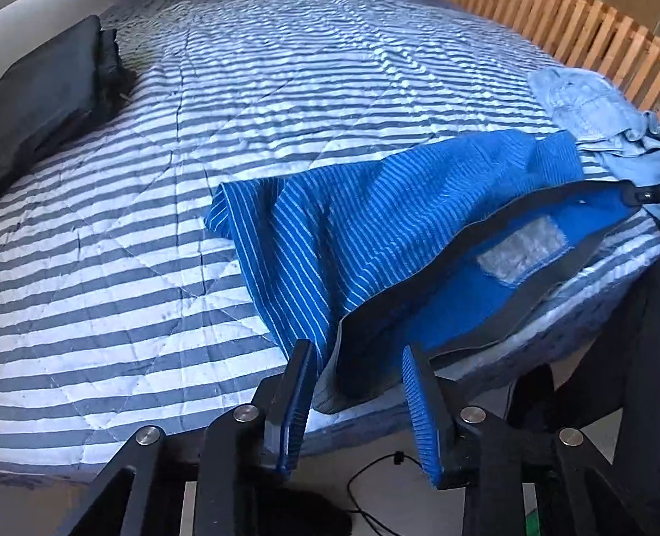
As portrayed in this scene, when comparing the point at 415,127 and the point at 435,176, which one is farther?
the point at 415,127

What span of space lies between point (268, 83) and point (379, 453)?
59.3 centimetres

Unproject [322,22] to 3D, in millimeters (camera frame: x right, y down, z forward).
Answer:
(-26, -460, 507)

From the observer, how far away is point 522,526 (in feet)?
0.126

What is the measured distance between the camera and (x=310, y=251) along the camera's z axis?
192 millimetres

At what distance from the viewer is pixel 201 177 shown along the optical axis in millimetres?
251

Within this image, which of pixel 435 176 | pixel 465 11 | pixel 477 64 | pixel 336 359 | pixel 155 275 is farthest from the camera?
pixel 465 11

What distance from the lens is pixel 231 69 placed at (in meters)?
0.369

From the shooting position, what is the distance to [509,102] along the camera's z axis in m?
0.400

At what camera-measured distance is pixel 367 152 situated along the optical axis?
285 mm

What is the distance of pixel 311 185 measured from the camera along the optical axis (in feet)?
0.714

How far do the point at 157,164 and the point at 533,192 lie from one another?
0.321 meters

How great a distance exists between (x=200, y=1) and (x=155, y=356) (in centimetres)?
99.0

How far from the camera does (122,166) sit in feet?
0.836

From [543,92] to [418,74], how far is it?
0.246m

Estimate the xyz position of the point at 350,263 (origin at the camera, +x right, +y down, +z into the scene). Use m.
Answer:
(0.012, -0.003, 0.202)

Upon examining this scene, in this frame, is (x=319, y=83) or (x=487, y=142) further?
(x=319, y=83)

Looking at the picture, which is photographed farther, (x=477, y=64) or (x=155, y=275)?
(x=477, y=64)

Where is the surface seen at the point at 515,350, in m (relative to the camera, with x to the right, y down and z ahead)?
(0.116, 0.054, 0.184)

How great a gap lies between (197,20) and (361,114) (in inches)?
19.81

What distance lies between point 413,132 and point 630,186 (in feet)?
0.816

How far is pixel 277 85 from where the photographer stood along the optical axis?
1.141ft

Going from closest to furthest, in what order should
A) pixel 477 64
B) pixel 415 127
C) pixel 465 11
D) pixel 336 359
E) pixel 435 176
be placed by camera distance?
pixel 336 359 < pixel 435 176 < pixel 415 127 < pixel 477 64 < pixel 465 11
